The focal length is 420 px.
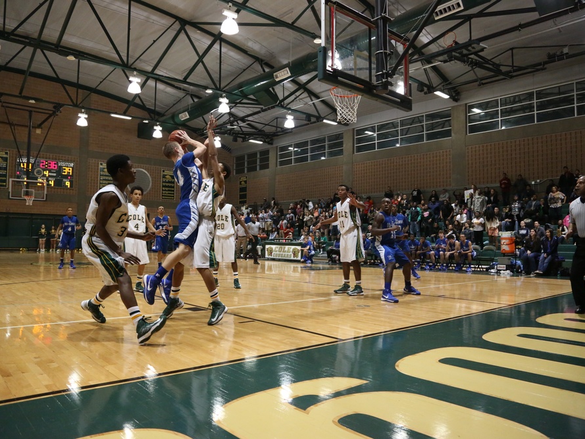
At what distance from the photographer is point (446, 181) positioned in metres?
20.0

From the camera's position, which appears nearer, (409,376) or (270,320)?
(409,376)

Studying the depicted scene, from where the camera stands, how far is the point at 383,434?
1950 millimetres

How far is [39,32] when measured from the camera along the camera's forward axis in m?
13.2

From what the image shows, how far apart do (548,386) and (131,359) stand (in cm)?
286

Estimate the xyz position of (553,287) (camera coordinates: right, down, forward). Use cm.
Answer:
(531, 139, 857)

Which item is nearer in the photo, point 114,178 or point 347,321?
point 114,178

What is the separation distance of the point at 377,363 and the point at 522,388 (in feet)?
3.08

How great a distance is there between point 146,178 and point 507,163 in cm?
1998

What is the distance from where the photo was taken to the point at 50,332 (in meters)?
3.99

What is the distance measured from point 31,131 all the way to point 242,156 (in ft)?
44.5

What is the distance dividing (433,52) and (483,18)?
221cm

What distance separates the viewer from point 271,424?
2.03m

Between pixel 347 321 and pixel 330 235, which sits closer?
pixel 347 321

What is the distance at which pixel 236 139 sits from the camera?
27.0 metres

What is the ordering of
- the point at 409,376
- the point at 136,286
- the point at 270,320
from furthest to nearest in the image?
the point at 136,286, the point at 270,320, the point at 409,376

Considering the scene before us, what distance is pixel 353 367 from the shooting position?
2.99 metres

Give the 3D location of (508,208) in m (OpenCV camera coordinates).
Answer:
(8.25, -0.43, 16.06)

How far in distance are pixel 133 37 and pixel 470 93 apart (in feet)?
49.4

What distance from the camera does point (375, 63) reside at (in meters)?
7.62

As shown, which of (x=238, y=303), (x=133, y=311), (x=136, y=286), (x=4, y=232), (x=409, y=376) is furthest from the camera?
(x=4, y=232)

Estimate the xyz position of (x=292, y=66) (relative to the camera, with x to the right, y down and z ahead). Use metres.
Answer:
(0.00, -5.69, 15.45)

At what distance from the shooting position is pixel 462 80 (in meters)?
18.6
